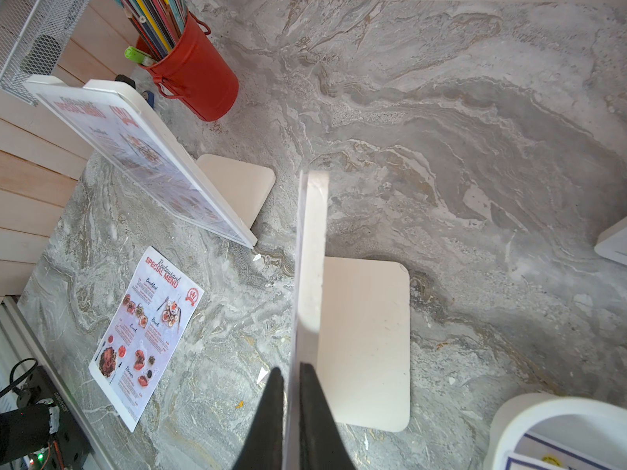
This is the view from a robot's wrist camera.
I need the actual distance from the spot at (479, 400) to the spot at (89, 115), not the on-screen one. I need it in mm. ~409 millimeters
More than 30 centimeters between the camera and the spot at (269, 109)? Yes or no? yes
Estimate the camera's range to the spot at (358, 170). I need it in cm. ~32.6 centimeters
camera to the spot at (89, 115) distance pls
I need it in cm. ~20.8 centimeters
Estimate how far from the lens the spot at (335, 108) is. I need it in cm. ~35.6 centimeters
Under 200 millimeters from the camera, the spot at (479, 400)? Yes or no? no
